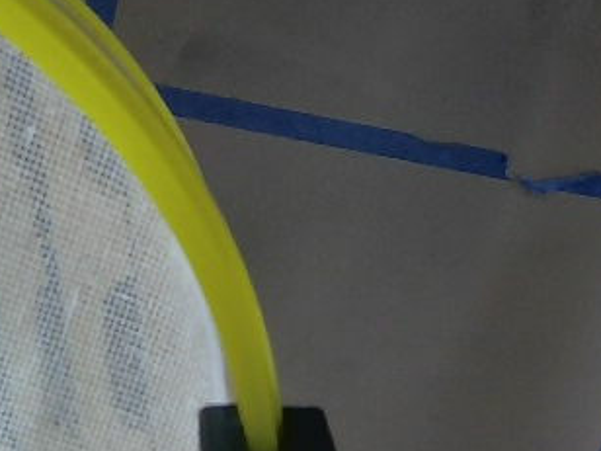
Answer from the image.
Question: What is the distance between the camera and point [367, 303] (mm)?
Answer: 344 millimetres

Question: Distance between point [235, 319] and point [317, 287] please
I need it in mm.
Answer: 197 millimetres

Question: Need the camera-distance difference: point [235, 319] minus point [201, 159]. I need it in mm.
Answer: -168 millimetres

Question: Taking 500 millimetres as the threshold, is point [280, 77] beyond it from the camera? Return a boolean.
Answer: false

